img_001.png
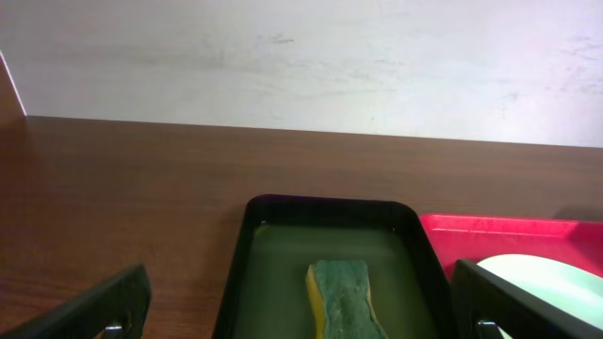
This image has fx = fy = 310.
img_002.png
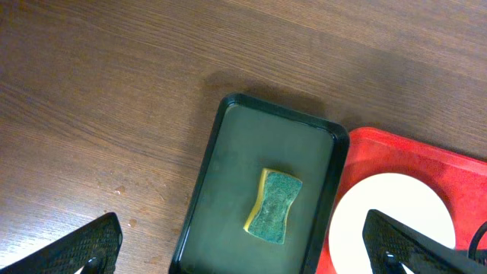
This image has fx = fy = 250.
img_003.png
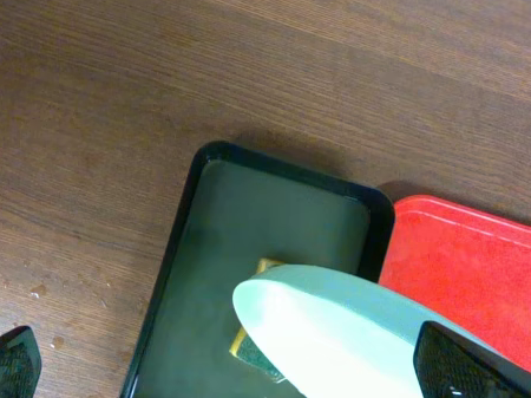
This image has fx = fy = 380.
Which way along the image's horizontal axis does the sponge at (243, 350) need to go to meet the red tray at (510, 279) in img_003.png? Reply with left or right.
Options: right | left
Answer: right
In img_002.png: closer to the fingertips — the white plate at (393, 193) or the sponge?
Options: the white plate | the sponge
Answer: the sponge
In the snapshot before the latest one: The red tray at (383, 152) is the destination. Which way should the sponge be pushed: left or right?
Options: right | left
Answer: right
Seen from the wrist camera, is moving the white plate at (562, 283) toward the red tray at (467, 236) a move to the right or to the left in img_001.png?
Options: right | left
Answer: left
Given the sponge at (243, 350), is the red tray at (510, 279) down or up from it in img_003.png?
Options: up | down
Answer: up
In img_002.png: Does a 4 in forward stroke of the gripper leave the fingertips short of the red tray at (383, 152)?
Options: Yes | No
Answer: Yes
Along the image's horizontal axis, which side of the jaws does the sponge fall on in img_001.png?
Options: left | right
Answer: right
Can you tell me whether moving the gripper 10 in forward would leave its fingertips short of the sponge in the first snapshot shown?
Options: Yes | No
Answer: No
